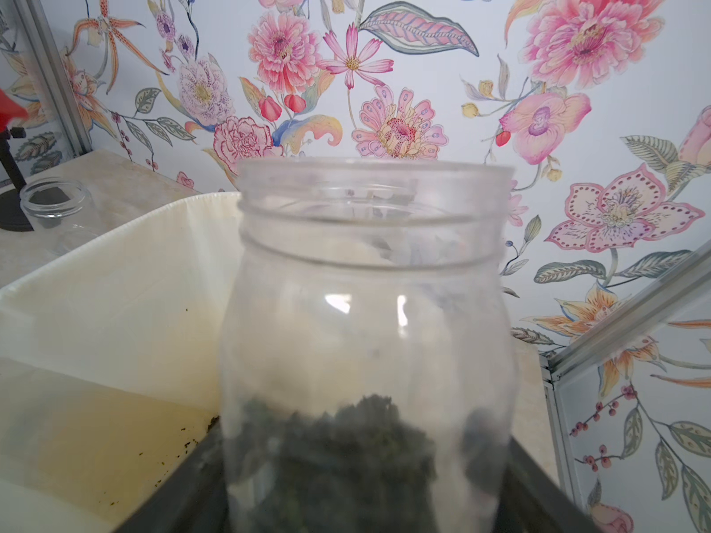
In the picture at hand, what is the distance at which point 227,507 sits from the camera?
0.242 ft

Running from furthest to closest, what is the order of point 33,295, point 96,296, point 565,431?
point 565,431 → point 96,296 → point 33,295

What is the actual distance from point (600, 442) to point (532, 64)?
58.3 cm

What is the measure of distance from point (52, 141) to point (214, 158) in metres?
0.393

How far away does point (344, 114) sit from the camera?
49.0cm

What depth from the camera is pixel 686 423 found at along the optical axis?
0.418 meters

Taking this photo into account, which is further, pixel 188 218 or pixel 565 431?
pixel 565 431

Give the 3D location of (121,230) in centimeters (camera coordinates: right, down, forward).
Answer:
(-16.4, -2.4, 20.7)

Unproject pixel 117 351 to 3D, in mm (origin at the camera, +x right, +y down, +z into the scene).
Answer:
(-183, 60, 230)

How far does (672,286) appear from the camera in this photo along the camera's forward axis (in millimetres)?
474

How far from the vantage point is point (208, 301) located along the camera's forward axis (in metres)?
0.299

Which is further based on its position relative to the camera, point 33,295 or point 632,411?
point 632,411

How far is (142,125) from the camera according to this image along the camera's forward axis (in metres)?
0.638

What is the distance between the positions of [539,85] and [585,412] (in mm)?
550

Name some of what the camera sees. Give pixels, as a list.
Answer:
- clear jar (369, 299)

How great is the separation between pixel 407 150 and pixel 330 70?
168mm

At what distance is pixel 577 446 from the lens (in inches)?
22.34

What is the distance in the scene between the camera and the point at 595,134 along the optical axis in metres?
0.404
